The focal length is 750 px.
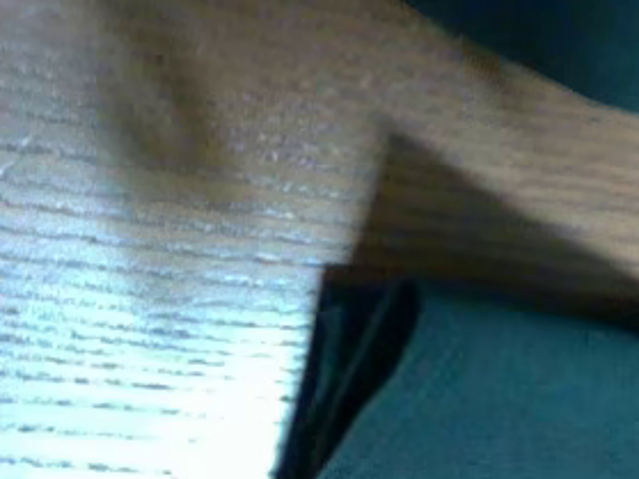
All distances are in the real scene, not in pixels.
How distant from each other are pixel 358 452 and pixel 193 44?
86 millimetres

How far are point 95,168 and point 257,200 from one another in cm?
2.8

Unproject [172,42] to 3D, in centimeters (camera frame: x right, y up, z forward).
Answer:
(-2.4, 3.4, 13.8)

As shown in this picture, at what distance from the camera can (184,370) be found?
0.151m

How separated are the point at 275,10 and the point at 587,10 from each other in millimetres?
60

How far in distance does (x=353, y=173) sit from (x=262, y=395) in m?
0.049

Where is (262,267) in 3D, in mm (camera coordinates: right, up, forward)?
(-10, -5, 148)

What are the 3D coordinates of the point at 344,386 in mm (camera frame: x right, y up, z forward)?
(6, -30, 154)

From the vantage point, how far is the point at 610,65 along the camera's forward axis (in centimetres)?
14.6

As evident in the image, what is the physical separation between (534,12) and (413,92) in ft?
0.094

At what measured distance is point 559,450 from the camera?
0.525 feet

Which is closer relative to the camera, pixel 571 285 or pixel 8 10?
pixel 8 10

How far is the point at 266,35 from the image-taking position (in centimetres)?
13.9

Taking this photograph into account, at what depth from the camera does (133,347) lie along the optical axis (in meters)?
0.149

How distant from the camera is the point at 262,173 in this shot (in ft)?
0.473

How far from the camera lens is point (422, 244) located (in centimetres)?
15.1

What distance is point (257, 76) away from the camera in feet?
0.461

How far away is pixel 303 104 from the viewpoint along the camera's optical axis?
0.466 feet

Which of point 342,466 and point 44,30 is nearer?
point 44,30
